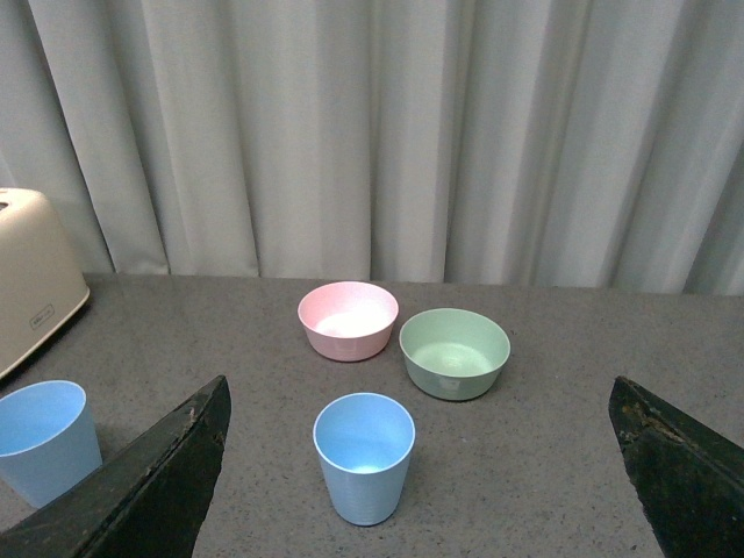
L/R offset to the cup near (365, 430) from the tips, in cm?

Left: 1.5 cm.

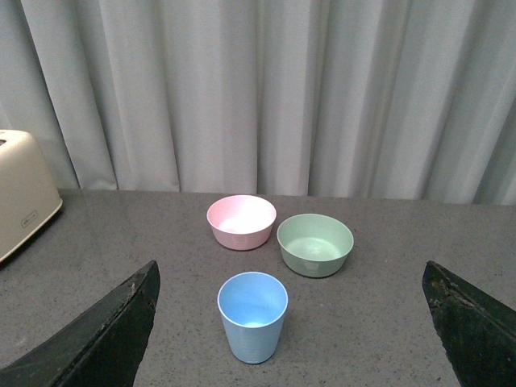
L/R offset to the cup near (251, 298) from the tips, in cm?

Left: 1.7 cm.

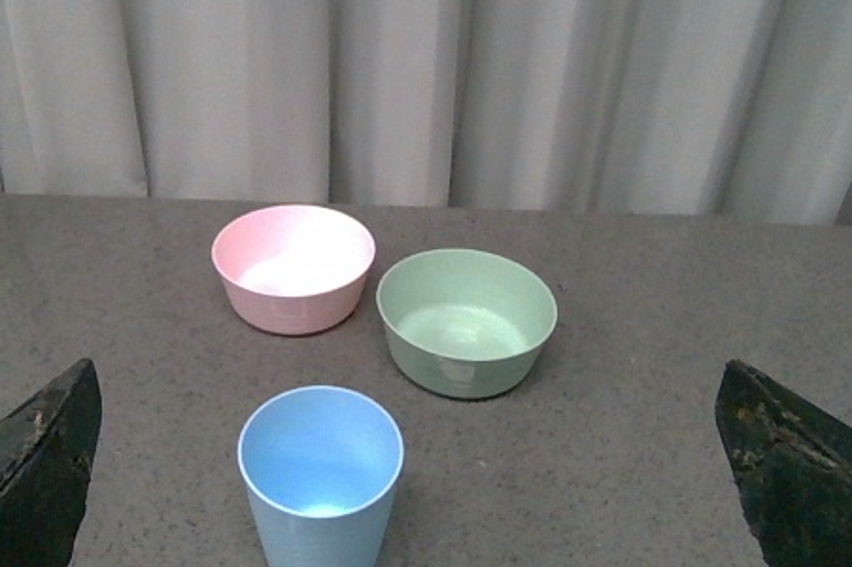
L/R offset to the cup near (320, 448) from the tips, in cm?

Left: 1.5 cm.

